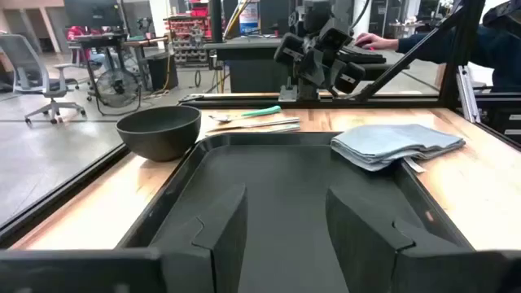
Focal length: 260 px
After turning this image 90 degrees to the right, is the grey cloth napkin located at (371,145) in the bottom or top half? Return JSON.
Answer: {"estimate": "bottom"}
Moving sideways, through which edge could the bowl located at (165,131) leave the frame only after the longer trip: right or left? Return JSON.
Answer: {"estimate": "right"}
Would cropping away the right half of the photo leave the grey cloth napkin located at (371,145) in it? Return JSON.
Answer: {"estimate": "no"}
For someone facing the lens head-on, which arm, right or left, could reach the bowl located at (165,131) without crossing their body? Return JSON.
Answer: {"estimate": "right"}
